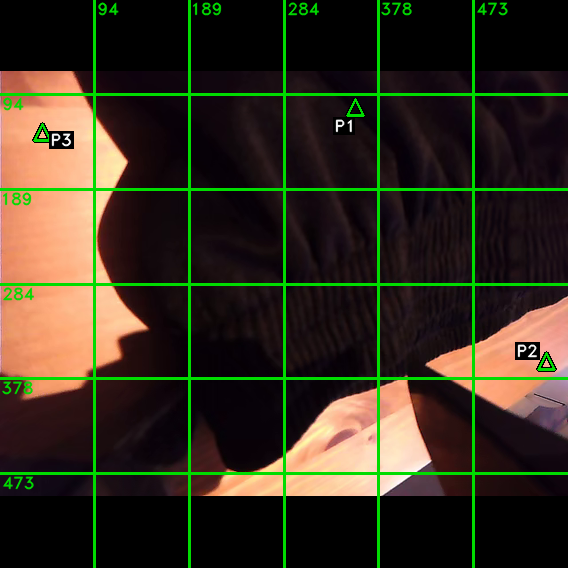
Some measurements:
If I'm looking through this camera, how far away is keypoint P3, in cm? 9.9 cm
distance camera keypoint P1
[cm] 12.8 cm
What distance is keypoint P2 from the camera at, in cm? 28.8 cm
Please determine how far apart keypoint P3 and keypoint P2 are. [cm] 32.0 cm
